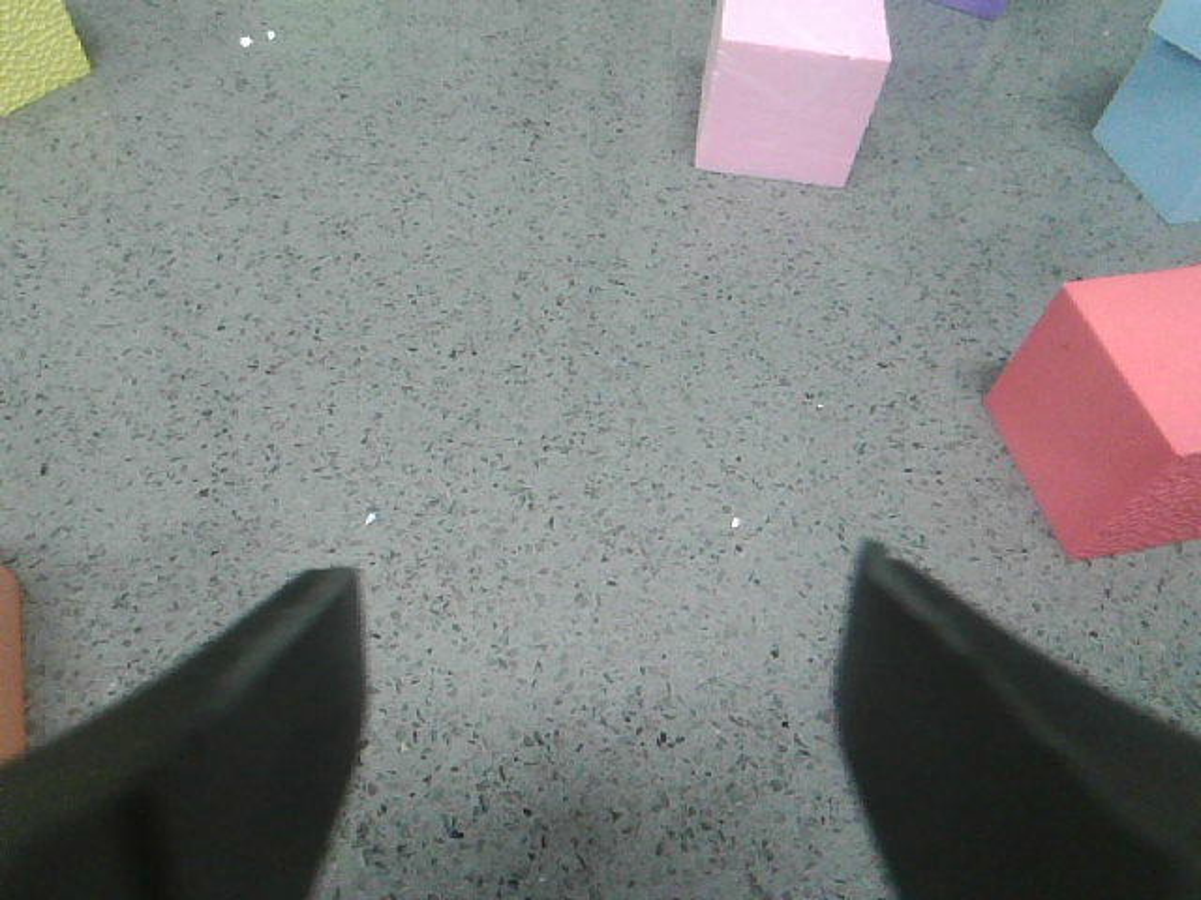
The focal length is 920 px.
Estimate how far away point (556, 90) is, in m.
0.406
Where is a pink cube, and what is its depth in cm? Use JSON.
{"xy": [1094, 404], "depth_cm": 26.4}
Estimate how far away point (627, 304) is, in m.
0.334
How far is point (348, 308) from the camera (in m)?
0.323
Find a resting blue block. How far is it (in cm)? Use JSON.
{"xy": [1149, 130], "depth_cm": 38.1}
